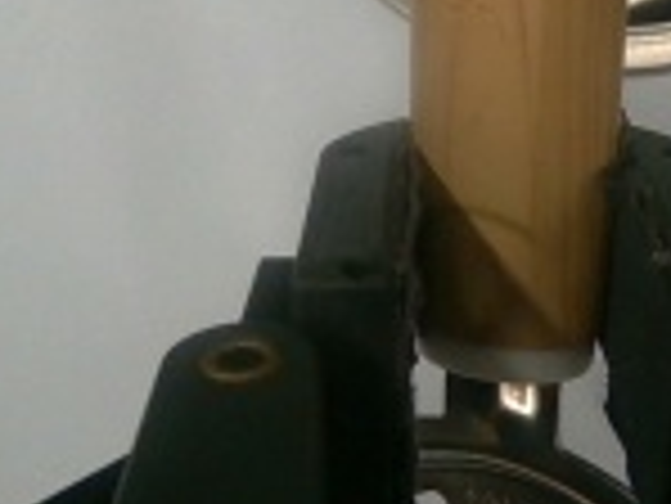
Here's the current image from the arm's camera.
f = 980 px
> Give me the range from the camera to point (560, 308). Report lengths in centimeters.
9.7 centimeters
> Looking at this photo, what's the depth of point (213, 65)? Report lengths in centimeters.
22.7 centimeters
> How far away does point (479, 281) sit from the point where this was shot? Report lengths in centimeters.
9.8 centimeters
